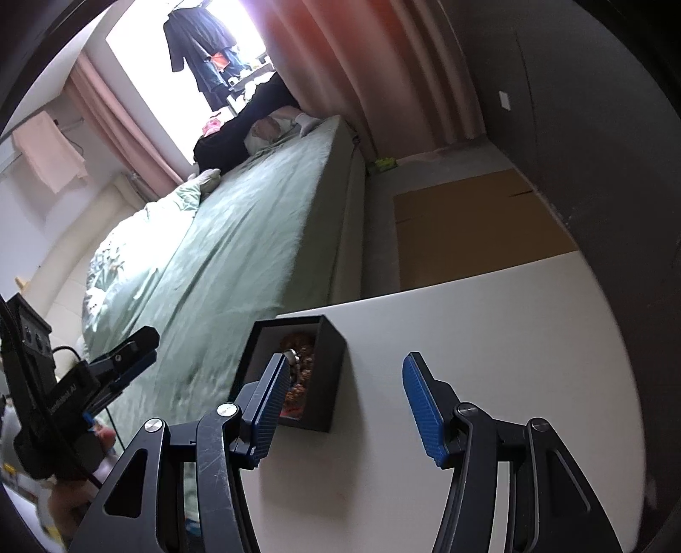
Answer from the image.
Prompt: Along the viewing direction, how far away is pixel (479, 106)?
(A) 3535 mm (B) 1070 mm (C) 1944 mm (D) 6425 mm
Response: B

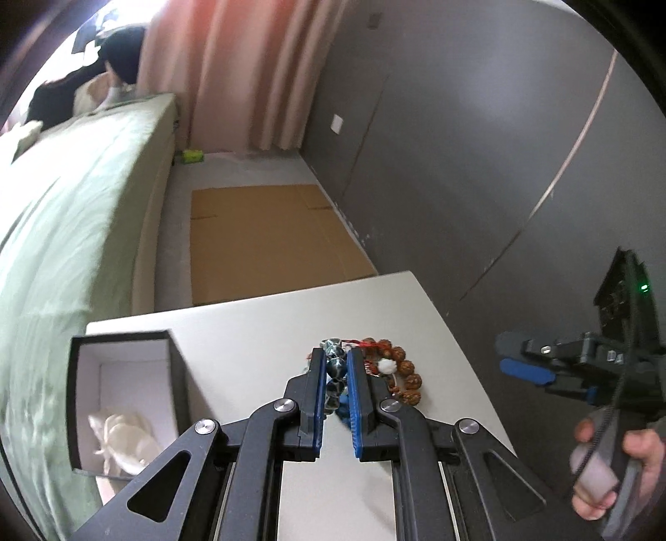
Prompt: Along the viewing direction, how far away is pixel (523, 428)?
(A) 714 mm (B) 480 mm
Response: B

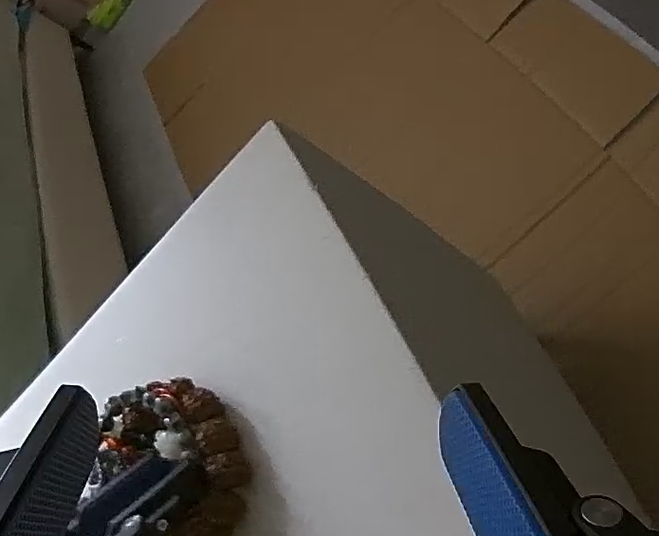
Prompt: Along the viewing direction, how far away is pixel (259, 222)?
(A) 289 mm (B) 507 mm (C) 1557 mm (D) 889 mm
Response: A

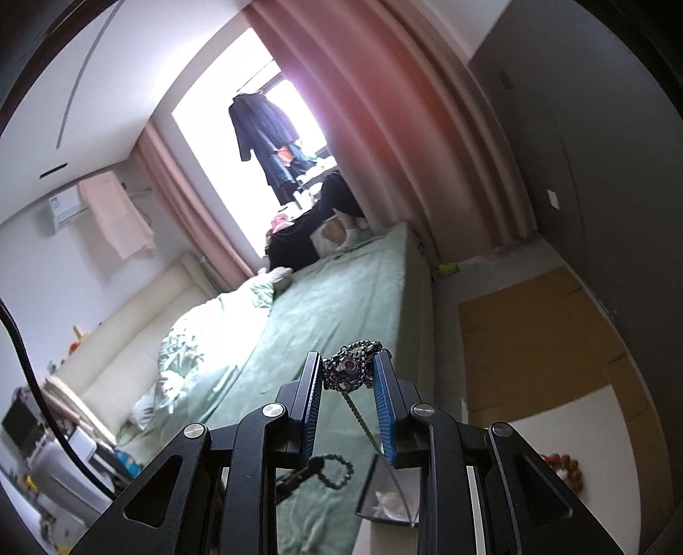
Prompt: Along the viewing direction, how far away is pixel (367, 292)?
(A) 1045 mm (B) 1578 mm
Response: A

